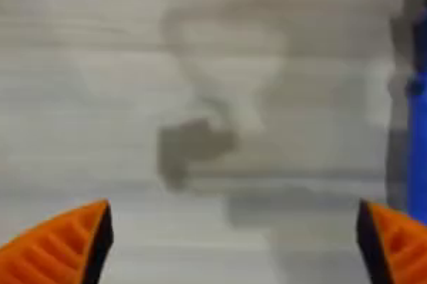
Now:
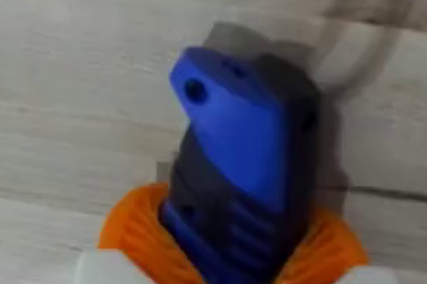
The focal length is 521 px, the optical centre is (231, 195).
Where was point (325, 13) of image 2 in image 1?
out of view
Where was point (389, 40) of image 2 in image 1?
out of view
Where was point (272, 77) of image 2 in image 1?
out of view
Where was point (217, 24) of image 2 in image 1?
out of view
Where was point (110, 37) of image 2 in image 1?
out of view
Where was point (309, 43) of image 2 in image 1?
out of view
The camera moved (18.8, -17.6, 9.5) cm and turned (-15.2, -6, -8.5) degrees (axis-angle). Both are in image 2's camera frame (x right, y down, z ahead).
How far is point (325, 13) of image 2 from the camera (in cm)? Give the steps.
Match in image 1: out of view, so can't triangulate
Depth by eye ≈ 16.8 cm
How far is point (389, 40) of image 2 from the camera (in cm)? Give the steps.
Match in image 1: out of view, so can't triangulate
Depth by eye ≈ 17.0 cm
